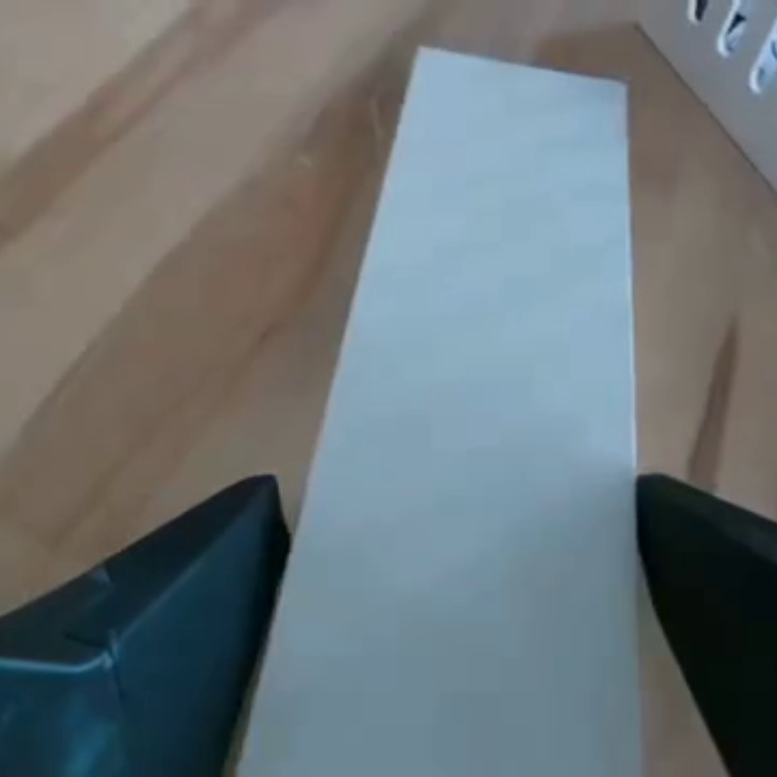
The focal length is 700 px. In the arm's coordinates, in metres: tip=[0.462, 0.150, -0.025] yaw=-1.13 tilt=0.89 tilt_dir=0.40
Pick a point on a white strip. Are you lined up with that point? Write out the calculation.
White strip: at (452, 659)
Where the gripper would land if lowered vertically: (466, 509)
Gap right in the picture: about -0.003 m
Gap up in the picture: about -0.024 m
Picture right, in the arm's axes = (cos(yaw), sin(yaw)) = (cos(-1.13), sin(-1.13)) = (0.427, -0.904)
Picture up, in the arm's axes = (-sin(yaw), cos(yaw)) = (0.904, 0.427)
Move = gap right * picture right + gap up * picture up = -0.003 * (0.427, -0.904) + (-0.024) * (0.904, 0.427) = (-0.023, -0.008) m
Goal = tip + move = (0.462, 0.150) + (-0.023, -0.008) = (0.439, 0.142) m
Length of the move = sqrt((-0.023)^2 + (-0.008)^2) = 0.024 m
Lined up (within 0.02 m)? 0.024 >= 0.02, so no
